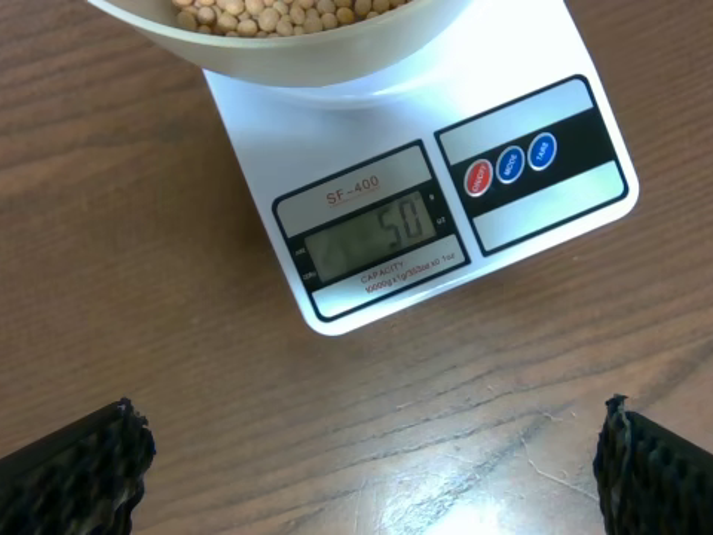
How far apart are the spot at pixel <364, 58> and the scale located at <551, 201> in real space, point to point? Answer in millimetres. About 101mm, straight-line.
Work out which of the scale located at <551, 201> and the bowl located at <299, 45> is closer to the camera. It's the bowl.
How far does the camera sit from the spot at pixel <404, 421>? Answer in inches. Approximately 8.2in.
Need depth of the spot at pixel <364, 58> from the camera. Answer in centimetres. It's roughly 14.1cm from the lens.
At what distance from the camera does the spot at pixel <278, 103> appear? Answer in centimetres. Its depth is about 20.0cm.
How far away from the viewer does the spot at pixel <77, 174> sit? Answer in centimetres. Depth: 22.9cm.
